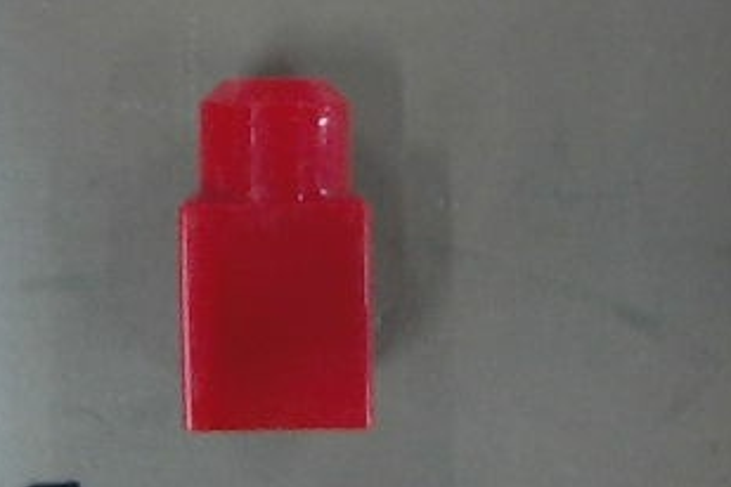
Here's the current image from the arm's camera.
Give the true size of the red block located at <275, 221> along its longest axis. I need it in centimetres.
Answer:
5.8 centimetres
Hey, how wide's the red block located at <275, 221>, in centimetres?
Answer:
3.0 centimetres
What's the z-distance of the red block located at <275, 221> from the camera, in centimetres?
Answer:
17.8 centimetres
